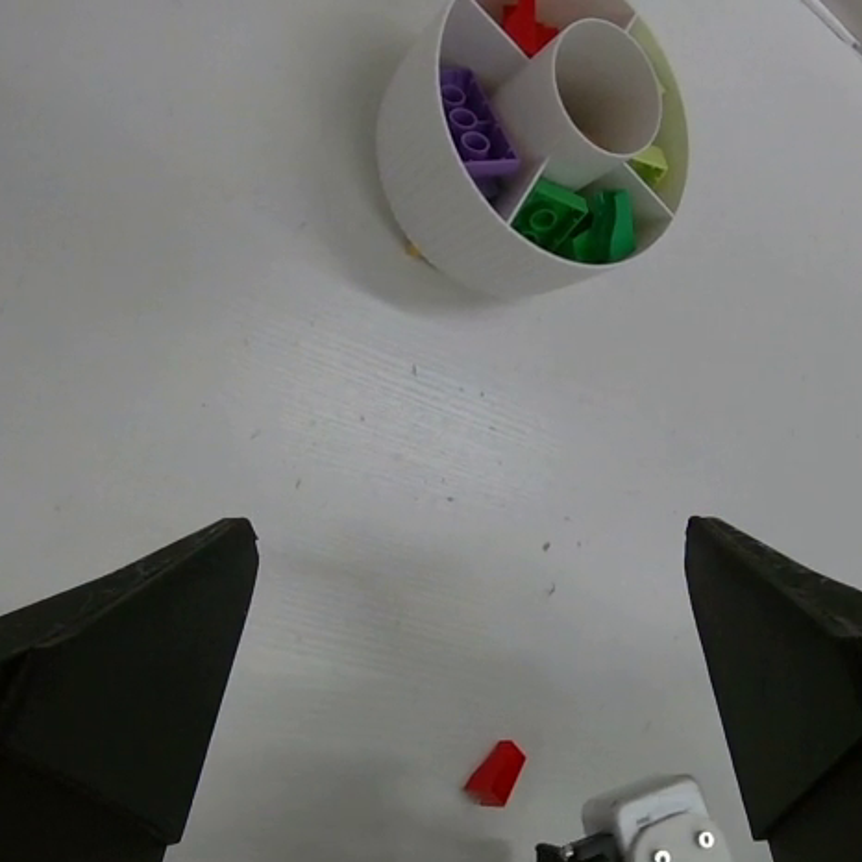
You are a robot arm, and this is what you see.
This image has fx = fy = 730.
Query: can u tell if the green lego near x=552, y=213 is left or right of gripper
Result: Right.
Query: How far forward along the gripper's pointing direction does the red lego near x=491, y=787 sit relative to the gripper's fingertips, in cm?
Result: About 2.4 cm.
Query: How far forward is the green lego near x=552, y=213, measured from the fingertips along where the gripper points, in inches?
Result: About 8.9 in.
